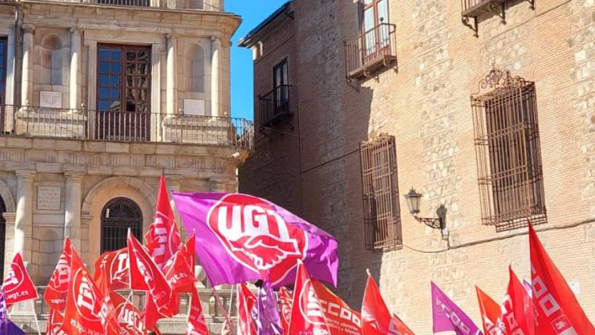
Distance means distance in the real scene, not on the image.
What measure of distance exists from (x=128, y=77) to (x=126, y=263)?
9780 mm

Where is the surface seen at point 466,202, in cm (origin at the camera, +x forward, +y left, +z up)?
(2006, -350, -75)

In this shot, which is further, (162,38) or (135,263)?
(162,38)

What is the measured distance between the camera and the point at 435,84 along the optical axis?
2125 cm

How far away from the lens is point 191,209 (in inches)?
412

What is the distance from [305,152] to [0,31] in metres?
9.08

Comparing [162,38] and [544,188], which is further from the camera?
[162,38]

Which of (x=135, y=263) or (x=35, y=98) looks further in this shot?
(x=35, y=98)

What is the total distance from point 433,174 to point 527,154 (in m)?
2.62

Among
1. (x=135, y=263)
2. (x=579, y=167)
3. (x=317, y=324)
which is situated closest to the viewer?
(x=317, y=324)

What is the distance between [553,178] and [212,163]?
29.8 feet

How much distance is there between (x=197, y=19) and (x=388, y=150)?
654cm

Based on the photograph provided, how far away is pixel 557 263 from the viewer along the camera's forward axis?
18037mm

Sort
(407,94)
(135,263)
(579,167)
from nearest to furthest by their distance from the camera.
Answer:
(135,263), (579,167), (407,94)

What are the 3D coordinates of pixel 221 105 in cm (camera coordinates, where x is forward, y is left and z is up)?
(2482, 208, 169)

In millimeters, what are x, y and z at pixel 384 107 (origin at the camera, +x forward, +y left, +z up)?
(22809, -2067, 1451)

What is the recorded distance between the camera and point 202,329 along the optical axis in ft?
29.5

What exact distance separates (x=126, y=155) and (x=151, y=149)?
26.7 inches

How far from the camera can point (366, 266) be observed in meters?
22.9

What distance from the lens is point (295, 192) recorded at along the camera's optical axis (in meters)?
26.5

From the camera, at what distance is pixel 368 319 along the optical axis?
8.16m

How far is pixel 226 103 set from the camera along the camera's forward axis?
24.9 metres

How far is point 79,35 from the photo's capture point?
24.2 metres
